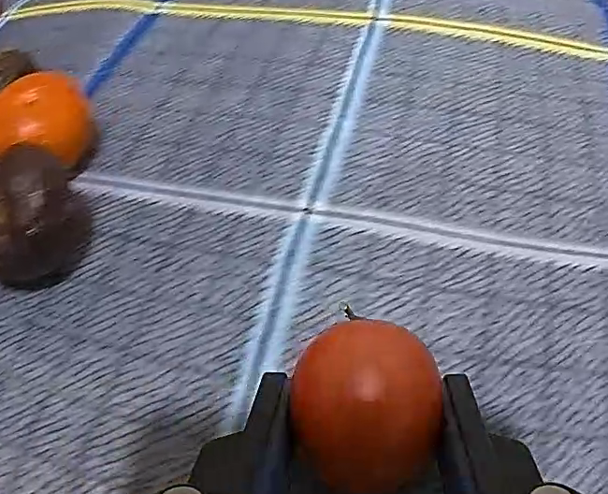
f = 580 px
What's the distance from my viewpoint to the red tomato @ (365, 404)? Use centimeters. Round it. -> 10 cm
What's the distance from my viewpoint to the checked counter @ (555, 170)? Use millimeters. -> 168 mm
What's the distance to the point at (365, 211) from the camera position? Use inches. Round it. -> 6 in
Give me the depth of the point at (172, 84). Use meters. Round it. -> 0.21 m
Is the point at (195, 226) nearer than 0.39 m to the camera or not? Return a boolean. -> true
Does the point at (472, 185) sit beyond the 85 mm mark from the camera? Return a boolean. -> true
